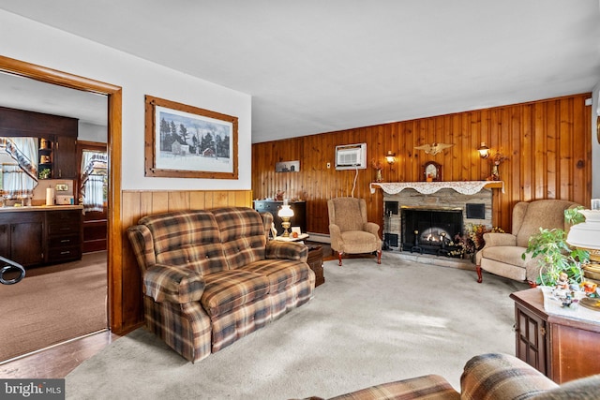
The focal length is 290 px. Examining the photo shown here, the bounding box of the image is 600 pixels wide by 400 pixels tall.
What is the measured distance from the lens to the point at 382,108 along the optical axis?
4648mm

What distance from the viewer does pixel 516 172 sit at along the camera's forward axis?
4.44 m

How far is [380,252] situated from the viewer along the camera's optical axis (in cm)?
495

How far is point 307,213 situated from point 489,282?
398 cm

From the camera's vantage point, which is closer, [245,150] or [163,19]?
[163,19]

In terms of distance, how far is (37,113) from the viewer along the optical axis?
4.73 m

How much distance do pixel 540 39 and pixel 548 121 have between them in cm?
230

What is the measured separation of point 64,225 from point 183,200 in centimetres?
306

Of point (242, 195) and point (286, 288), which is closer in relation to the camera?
point (286, 288)

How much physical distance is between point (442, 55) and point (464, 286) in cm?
274

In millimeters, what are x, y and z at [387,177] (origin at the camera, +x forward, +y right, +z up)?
(5754, 1721, 442)

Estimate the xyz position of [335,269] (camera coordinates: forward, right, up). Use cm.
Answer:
(451, 54, -107)

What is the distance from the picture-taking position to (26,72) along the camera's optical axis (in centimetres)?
216

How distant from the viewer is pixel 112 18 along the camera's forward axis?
2.15 meters

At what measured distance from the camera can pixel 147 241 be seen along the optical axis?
2398mm

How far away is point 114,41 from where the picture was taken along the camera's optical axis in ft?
8.14

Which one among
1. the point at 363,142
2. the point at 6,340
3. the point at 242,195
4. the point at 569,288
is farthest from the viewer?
the point at 363,142

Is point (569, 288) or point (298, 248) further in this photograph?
point (298, 248)

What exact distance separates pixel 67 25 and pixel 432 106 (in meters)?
4.45

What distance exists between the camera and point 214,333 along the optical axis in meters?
2.13

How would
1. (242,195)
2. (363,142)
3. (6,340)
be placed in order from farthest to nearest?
(363,142), (242,195), (6,340)

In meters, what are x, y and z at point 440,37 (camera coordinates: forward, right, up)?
(2.47, 1.18, 1.37)

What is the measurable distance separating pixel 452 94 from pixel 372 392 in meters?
3.99
